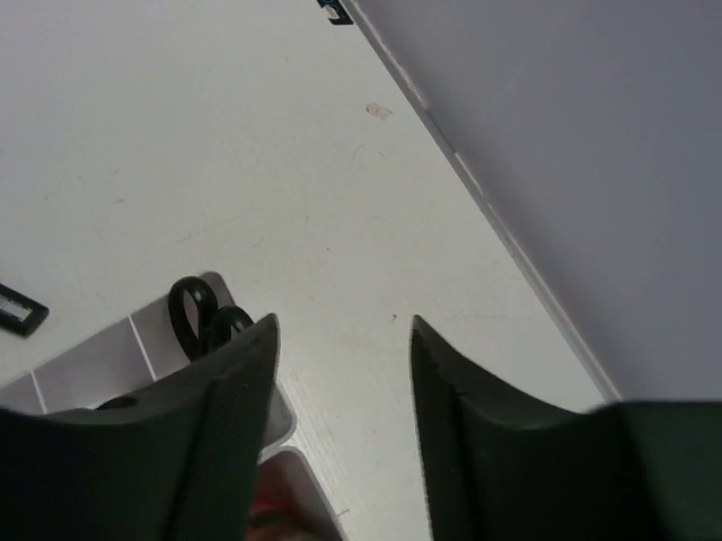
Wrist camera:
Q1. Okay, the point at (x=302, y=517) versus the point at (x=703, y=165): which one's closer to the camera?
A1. the point at (x=302, y=517)

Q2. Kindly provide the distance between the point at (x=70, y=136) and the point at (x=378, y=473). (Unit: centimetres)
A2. 39.1 cm

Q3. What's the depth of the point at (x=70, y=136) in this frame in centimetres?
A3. 38.9 cm

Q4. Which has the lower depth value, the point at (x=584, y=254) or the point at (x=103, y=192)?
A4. the point at (x=103, y=192)

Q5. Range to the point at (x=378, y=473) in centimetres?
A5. 33.7 cm

